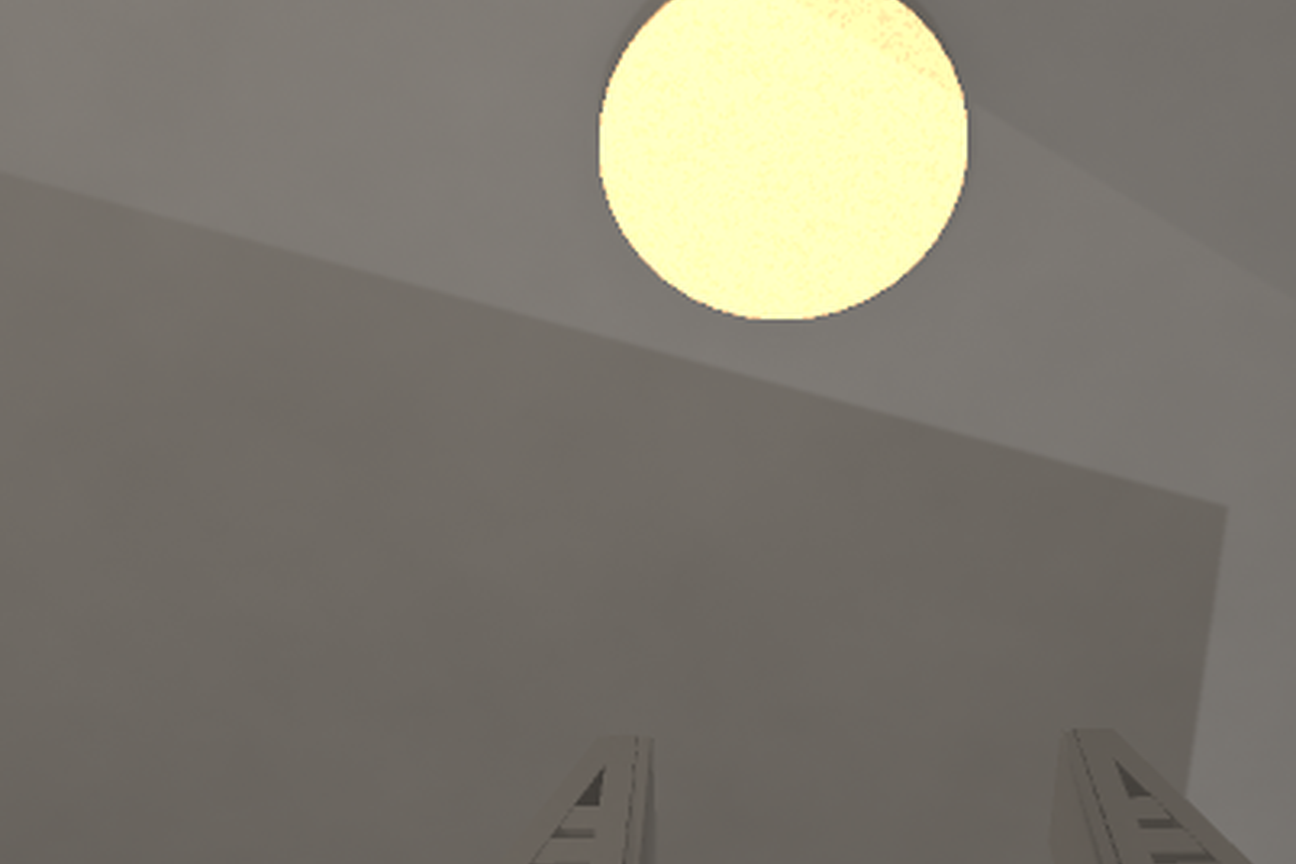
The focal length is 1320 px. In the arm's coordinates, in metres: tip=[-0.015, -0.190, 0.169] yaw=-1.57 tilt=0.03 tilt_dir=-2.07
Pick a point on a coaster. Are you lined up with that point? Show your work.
Coaster: at (781, 140)
Spot straight below the gripper: (766, 142)
Gap right in the image ≈ 0.004 m
Gap up in the image ≈ 0.001 m
Image right, in the arm's axes = (cos(yaw), sin(yaw)) = (cos(-1.57), sin(-1.57)) = (0.001, -1.000)
Image up, in the arm's axes = (-sin(yaw), cos(yaw)) = (1.000, 0.001)
Move = gap right × image right + gap up × image up = 0.004 × (0.001, -1.000) + 0.001 × (1.000, 0.001) = (0.001, -0.004) m
Goal = tip + move = (-0.015, -0.190) + (0.001, -0.004) = (-0.014, -0.194) m
Distance to move = √(0.001² + (-0.004)²) = 0.004 m
Lined up (within 0.02 m)? 0.004 < 0.02, so yes
